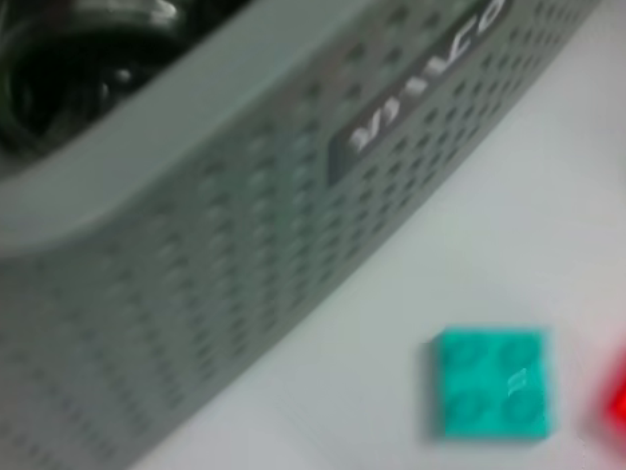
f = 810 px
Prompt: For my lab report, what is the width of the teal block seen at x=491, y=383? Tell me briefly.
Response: About 3.5 centimeters across.

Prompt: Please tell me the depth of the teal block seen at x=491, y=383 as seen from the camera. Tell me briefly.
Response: Roughly 24.3 centimeters.

